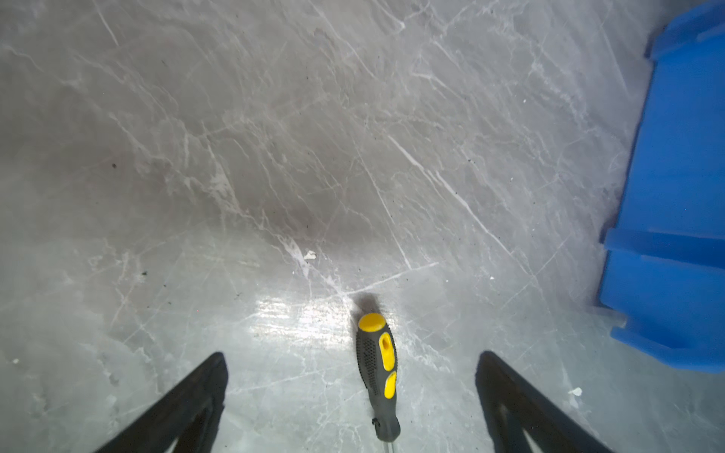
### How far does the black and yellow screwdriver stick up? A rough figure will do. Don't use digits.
twenty-four millimetres

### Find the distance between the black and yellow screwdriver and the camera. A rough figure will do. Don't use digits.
one hundred fifty-eight millimetres

